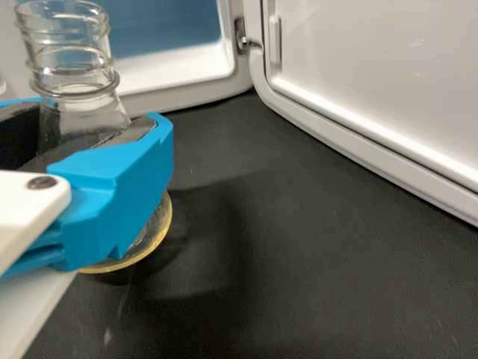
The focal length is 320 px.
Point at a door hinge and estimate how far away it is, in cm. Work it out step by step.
Position in the image: (244, 43)
Edge pixels: (238, 17), (249, 48)
Apparent size = √((249 − 238)² + (48 − 17)²) = 33 px
Actual size ≈ 3.0 cm
Depth = focal length × actual size ÷ apparent size = 320 × 3.0 ÷ 33 = 29.1 cm
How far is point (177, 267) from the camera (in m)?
0.202
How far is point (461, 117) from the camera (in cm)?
16.9
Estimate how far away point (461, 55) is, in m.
0.156
